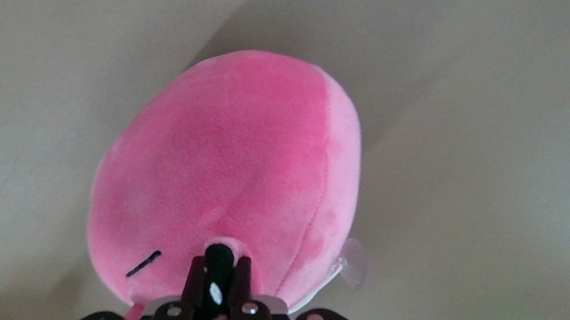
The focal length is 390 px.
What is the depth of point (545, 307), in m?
0.406
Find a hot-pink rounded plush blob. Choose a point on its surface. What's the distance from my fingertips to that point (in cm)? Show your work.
Where the fingertips would meet: pixel (221, 277), depth ≈ 16.4 cm
Hot-pink rounded plush blob: pixel (241, 155), depth ≈ 16.4 cm
Forward = object depth − fingertip depth = 16.4 − 16.4 = 0.0 cm
Right of the fingertips ≈ 0.8 cm
Down from the fingertips ≈ -5.1 cm
Straight-line distance = √(forward² + right² + down²) = √(0.0² + 0.8² + (-5.1)²) = 5.2 cm
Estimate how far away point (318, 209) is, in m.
0.161
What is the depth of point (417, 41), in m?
0.291
